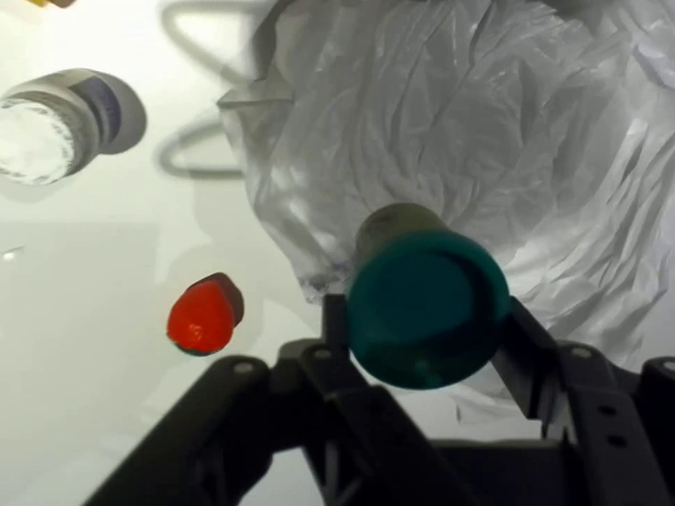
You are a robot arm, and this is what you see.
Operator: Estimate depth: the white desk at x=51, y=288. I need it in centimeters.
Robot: I'd say 35 centimeters.
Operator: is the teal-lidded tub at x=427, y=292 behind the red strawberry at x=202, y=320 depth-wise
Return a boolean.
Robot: False
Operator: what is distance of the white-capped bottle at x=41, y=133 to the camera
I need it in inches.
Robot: That's 9 inches.
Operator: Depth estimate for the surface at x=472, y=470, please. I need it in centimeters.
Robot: The camera is 9 centimeters from the surface at x=472, y=470.
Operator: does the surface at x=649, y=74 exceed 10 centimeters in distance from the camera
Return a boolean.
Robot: True
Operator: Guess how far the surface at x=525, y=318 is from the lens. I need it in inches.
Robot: 6 inches.
